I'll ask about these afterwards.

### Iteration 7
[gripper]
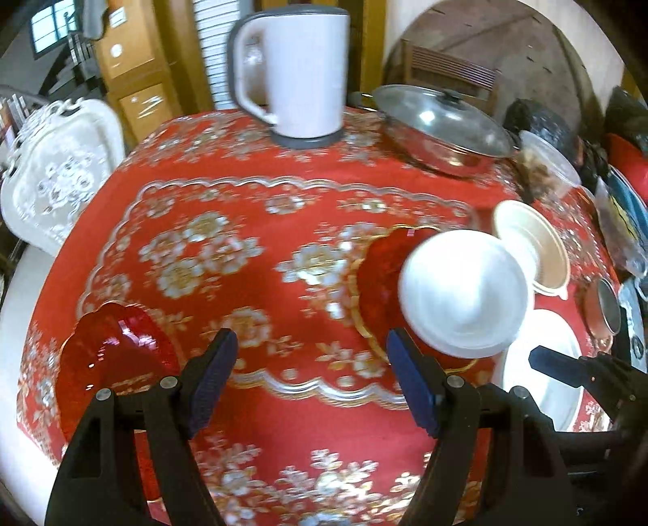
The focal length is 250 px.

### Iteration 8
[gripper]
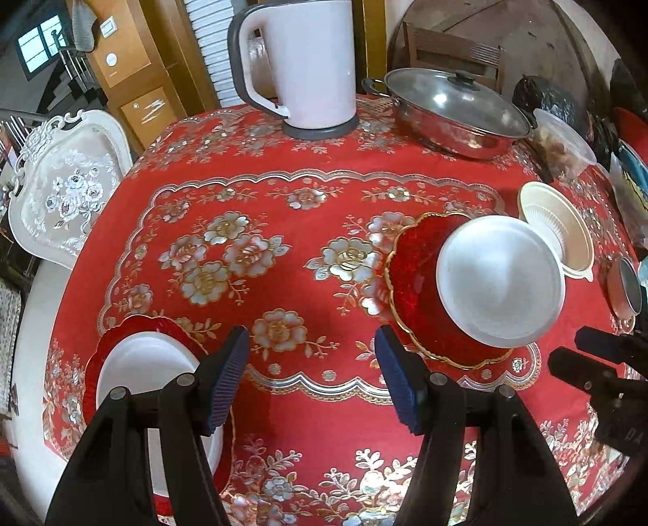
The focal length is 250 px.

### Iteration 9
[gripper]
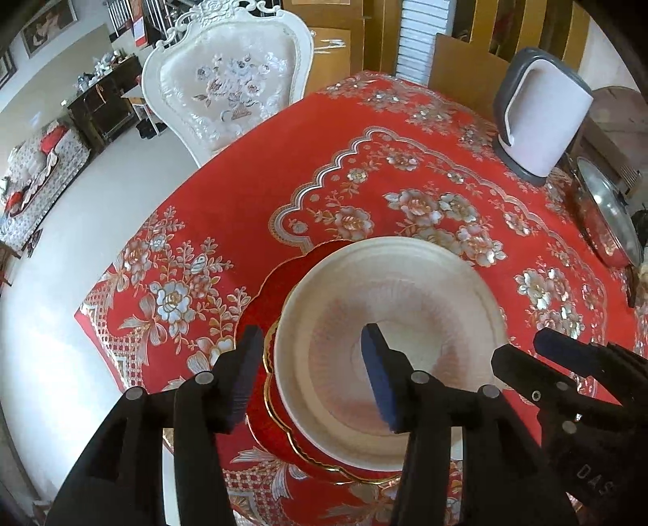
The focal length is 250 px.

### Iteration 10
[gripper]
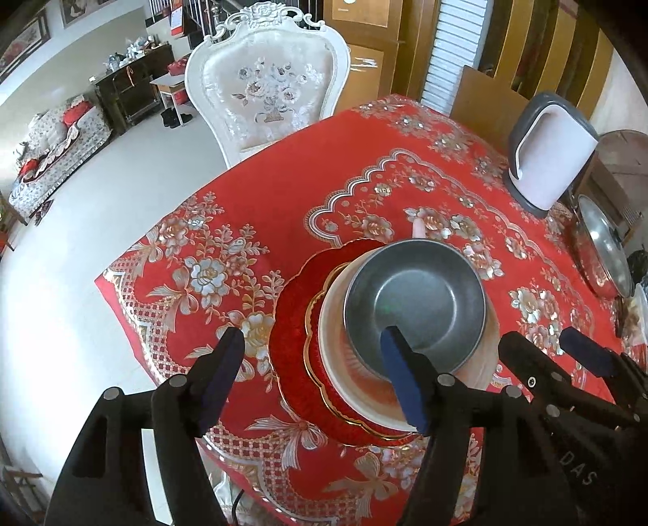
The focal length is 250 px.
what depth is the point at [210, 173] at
153.6cm
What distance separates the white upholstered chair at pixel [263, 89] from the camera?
60.5cm
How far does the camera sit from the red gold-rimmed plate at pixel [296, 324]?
20.9cm
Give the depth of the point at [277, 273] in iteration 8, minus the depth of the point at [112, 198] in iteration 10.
-122.1cm
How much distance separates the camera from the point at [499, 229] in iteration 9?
27.1cm
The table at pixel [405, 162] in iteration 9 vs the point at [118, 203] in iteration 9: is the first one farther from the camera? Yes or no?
No
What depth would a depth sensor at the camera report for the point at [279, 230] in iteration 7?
29.7cm
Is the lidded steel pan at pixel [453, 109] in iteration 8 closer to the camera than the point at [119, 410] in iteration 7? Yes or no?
No
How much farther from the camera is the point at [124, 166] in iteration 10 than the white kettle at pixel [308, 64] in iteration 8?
141.6cm
